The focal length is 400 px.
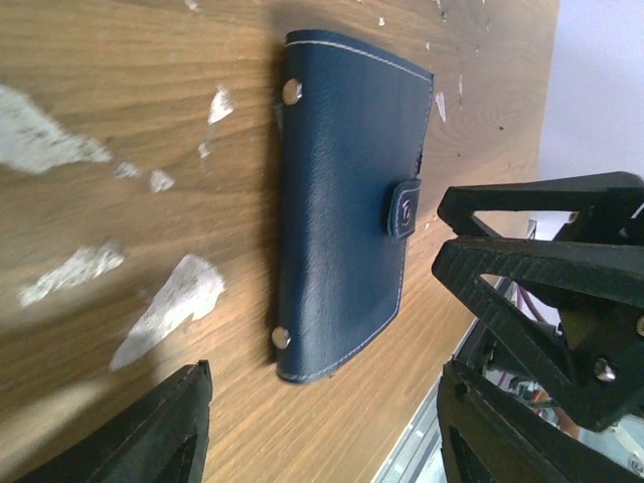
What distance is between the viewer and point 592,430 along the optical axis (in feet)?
0.435

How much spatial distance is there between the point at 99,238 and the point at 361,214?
3.08 inches

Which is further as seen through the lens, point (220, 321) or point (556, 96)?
point (556, 96)

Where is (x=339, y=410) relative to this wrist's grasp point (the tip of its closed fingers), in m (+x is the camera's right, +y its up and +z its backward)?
(0.008, -0.042, -0.088)

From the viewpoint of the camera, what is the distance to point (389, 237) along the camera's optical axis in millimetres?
147

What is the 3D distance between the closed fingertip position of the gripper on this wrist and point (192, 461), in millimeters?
33

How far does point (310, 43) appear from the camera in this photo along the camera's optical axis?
4.03 inches

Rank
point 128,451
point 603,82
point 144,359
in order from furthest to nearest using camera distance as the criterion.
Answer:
1. point 603,82
2. point 144,359
3. point 128,451

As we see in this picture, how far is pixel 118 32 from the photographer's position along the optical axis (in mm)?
76

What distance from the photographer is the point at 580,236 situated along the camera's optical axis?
170mm

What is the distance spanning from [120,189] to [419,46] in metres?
0.160

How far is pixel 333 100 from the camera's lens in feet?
0.357

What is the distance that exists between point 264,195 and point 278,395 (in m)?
0.073

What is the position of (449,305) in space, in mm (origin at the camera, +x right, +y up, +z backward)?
(100, -47, -308)

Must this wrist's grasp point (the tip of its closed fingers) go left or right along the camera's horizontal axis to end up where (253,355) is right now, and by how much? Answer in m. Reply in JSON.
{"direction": "left", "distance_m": 0.022}

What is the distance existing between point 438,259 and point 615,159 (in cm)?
58.0

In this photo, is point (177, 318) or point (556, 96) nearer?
point (177, 318)

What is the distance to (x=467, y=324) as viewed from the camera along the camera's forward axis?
373 mm

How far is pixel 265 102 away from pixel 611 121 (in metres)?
0.619

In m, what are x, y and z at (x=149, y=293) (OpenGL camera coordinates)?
(-0.040, -0.011, -0.092)

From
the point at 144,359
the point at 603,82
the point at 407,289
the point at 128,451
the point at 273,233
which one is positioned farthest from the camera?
the point at 603,82

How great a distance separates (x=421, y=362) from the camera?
0.274m

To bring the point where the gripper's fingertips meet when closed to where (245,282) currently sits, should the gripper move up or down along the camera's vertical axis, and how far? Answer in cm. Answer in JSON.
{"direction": "up", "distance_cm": 2.3}

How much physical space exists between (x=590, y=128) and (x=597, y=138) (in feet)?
0.058

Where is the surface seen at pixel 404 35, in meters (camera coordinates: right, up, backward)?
(0.037, 0.092, -0.172)

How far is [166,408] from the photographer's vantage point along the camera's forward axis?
7.4 cm

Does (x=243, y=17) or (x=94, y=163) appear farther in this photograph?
(x=243, y=17)
